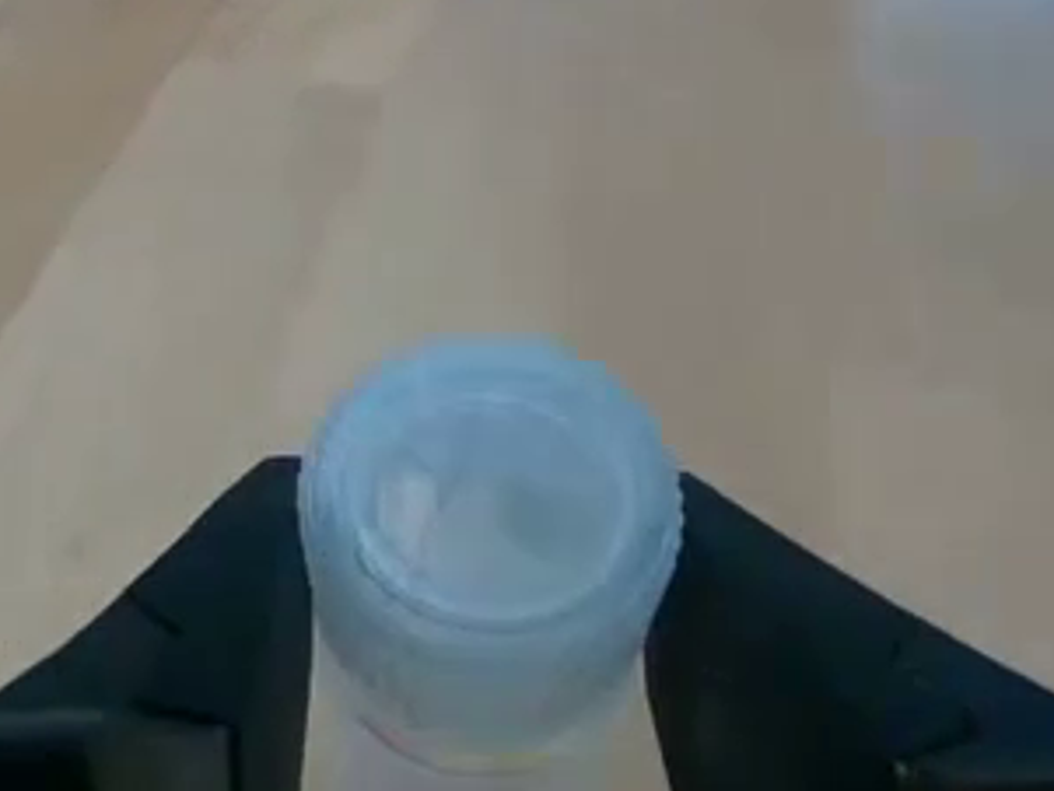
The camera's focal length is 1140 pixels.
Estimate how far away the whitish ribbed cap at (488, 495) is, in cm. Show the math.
Real size ~ 3.7 cm
Endpoints: (488, 337), (488, 768)
Apparent size = 768 - 337 = 431 px
Distance = focal length * real size / apparent size = 1140 * 3.7 / 431 = 9.8 cm
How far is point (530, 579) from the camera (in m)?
0.089
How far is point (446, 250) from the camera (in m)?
0.210
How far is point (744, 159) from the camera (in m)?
0.226
